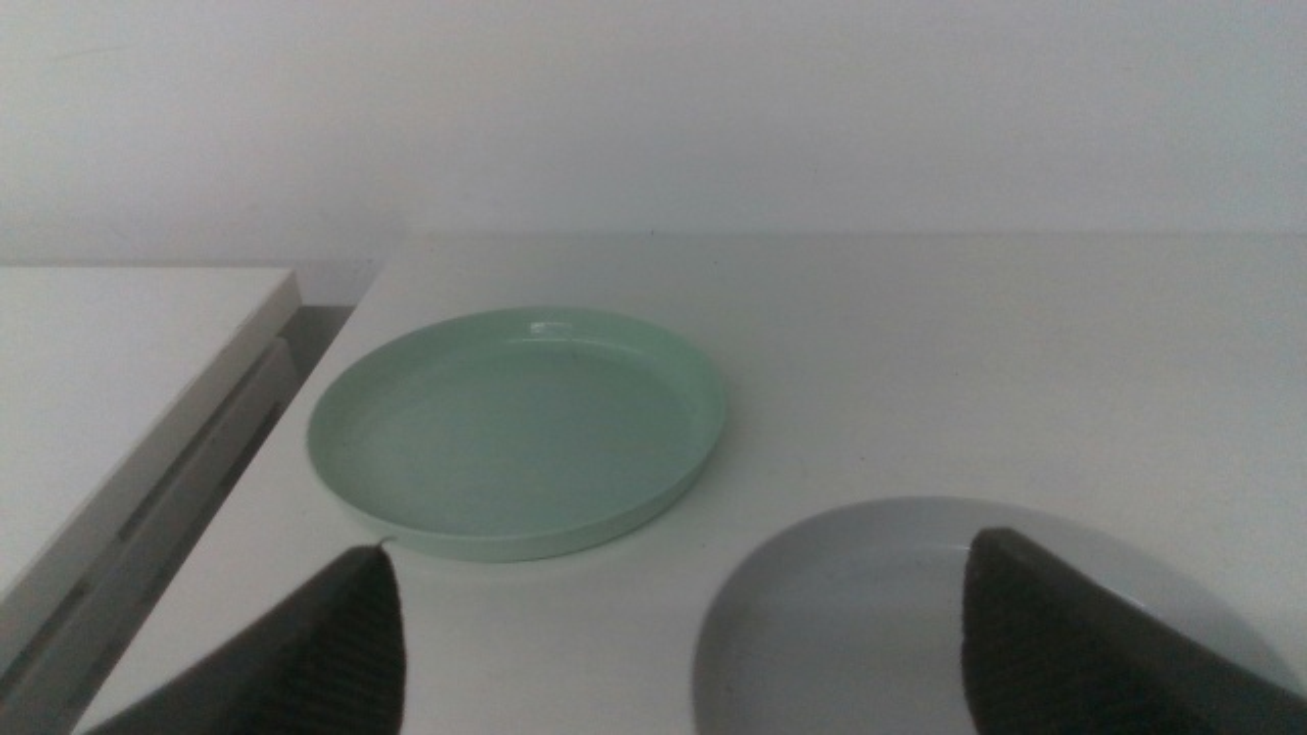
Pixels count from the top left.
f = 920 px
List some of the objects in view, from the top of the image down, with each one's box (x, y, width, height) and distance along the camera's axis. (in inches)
green plate: [308, 308, 417, 253], 17.2 in
gray plate: [694, 498, 605, 237], 13.2 in

